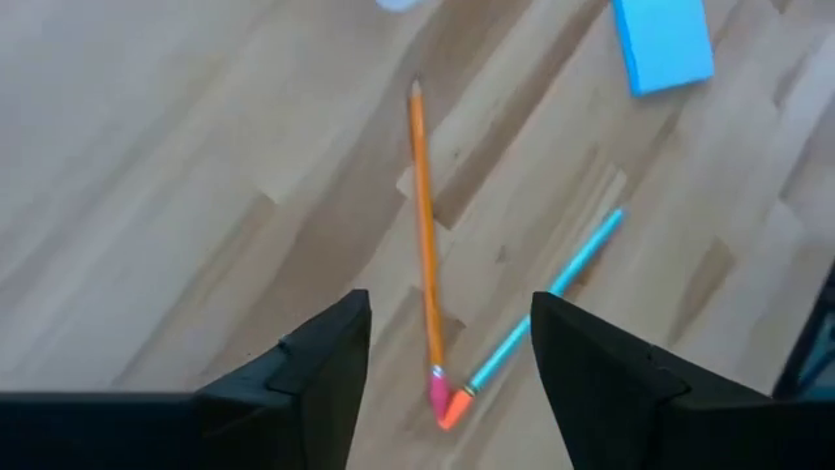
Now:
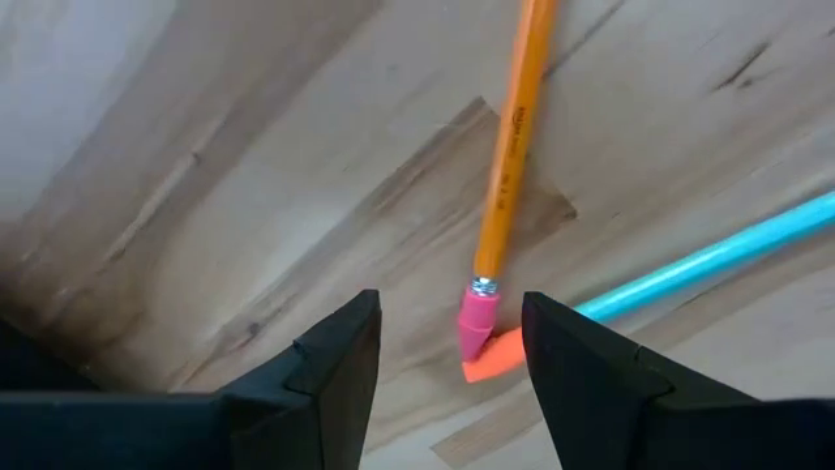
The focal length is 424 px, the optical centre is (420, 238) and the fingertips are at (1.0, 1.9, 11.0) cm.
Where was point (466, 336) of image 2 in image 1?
[436, 403]
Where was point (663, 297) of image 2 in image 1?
[508, 357]
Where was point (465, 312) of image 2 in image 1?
[432, 389]
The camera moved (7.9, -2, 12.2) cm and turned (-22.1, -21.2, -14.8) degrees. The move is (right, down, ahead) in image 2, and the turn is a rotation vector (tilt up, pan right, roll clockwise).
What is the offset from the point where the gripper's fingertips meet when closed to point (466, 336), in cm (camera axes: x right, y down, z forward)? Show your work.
Same point in image 1: (436, 403)
Lens distortion: small
With the camera's turn undone = (436, 403) rotated by (22.1, 21.2, 14.8) degrees = (573, 256)
Shift in x = 573 − 466 = 107 px
Pixels from centre = 573 − 420 = 153 px
Depth = (focal length × move right − pixels from centre × move ahead) / shift = (424 × 7.9 − 153 × 12.2) / 107 = (3349.6 − 1866.6) / 107 = 1483 / 107 = 13.9 cm
Right of the camera = (x − centre x) × depth / focal length = (466 − 420) × 13.9 / 424 = 1.5 cm
Down from the camera = (y − centre y) × depth / focal length = (336 − 238) × 13.9 / 424 = 3.2 cm
Offset = (right, down, depth) − fingertips = (1.5, 3.2, 13.9) − (1.0, 1.9, 11.0) = (0.5, 1.3, 2.9) cm
Between the fingers? no
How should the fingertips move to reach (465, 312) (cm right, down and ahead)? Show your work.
Same point in image 1: (432, 389)
Lens distortion: small
With the camera's turn undone = (432, 389) rotated by (22.1, 21.2, 14.8) degrees = (573, 243)
Shift in x = 573 − 465 = 108 px
Pixels from centre = 573 − 420 = 153 px
Depth = (focal length × move right − pixels from centre × move ahead) / shift = (424 × 7.9 − 153 × 12.2) / 108 = (3349.6 − 1866.6) / 108 = 1483 / 108 = 13.7 cm
Right of the camera = (x − centre x) × depth / focal length = (465 − 420) × 13.7 / 424 = 1.5 cm
Down from the camera = (y − centre y) × depth / focal length = (312 − 238) × 13.7 / 424 = 2.4 cm
Offset = (right, down, depth) − fingertips = (1.5, 2.4, 13.7) − (1.0, 1.9, 11.0) = (0.5, 0.5, 2.7) cm
Between the fingers? no
